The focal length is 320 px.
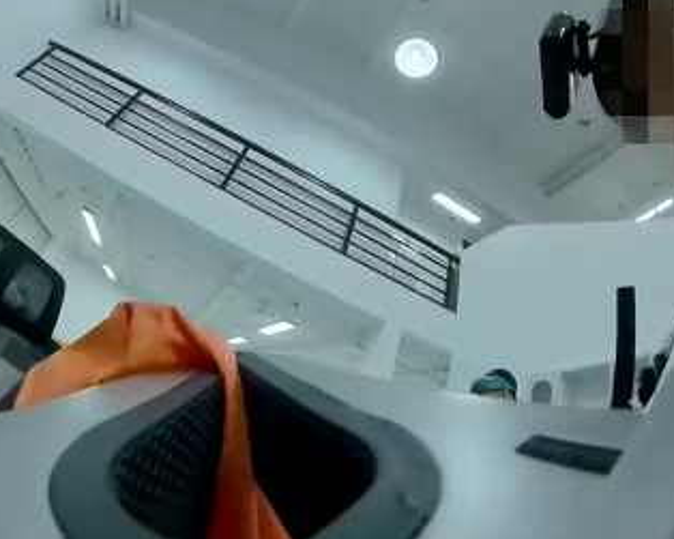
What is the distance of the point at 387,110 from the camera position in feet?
15.145

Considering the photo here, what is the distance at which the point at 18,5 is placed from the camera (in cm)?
158.5

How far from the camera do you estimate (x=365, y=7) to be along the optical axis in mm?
3551

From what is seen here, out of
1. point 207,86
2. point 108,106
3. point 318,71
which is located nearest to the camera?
point 108,106

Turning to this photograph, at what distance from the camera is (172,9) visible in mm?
3332

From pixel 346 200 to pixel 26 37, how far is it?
14.870ft

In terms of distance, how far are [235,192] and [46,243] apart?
5.421 metres

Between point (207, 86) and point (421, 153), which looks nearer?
point (207, 86)

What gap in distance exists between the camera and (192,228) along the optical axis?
2886 millimetres

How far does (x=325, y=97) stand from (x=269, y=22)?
4.906ft

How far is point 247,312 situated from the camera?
17.032 ft

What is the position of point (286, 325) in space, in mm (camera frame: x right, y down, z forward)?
(-687, 802, 4681)

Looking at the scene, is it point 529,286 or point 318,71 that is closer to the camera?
point 529,286

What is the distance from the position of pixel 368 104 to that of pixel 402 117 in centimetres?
61.4

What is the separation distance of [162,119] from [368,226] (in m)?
2.767

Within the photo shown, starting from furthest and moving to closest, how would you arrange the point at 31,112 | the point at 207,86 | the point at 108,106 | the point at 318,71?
the point at 318,71, the point at 207,86, the point at 108,106, the point at 31,112

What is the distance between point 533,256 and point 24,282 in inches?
155.98

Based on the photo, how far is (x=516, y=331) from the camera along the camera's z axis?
329.6 cm

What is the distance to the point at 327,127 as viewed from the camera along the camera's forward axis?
430.5cm

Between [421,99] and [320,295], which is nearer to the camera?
[320,295]

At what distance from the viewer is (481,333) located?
144.70 inches

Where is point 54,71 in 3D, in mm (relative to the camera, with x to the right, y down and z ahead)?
(-3330, -2271, 2417)

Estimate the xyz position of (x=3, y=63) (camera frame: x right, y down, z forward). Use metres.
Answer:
(-3.726, -2.191, 1.890)
